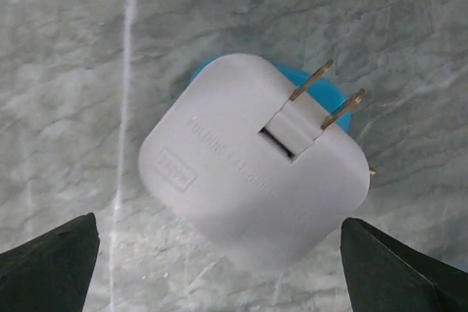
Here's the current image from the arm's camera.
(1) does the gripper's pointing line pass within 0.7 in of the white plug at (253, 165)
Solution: nope
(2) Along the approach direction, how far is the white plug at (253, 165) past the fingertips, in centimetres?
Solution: 0.6 cm forward.
